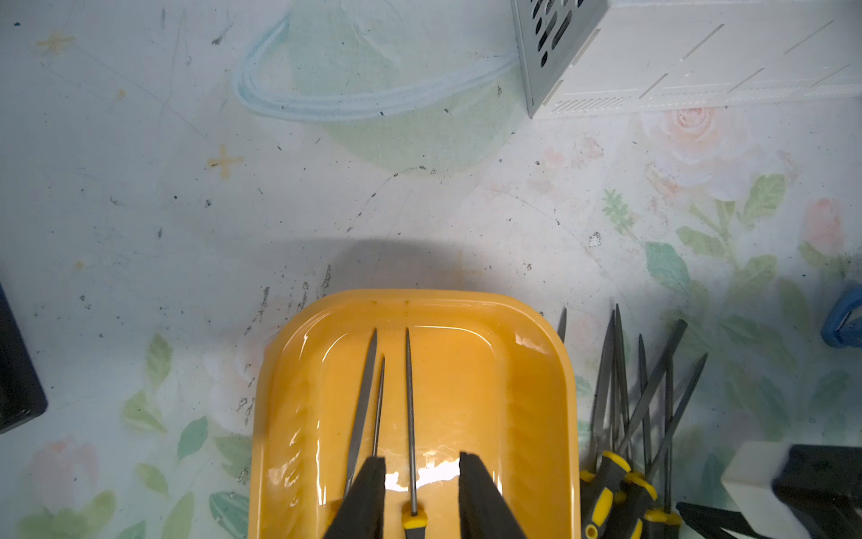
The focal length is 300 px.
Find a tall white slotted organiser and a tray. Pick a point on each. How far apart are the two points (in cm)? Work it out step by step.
Tall white slotted organiser: pixel (635, 57), depth ≈ 19.5 cm
Tray: pixel (492, 367), depth ≈ 22.4 cm
Offset in the image plane ≈ 21.3 cm
Depth offset = 22.4 - 19.5 = 2.9 cm
Distance = √(offset in the image plane² + depth offset²) = √(21.3² + 2.9²) = 21.5 cm
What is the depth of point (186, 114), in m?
0.22
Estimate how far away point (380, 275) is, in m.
0.22
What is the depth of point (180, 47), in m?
0.22
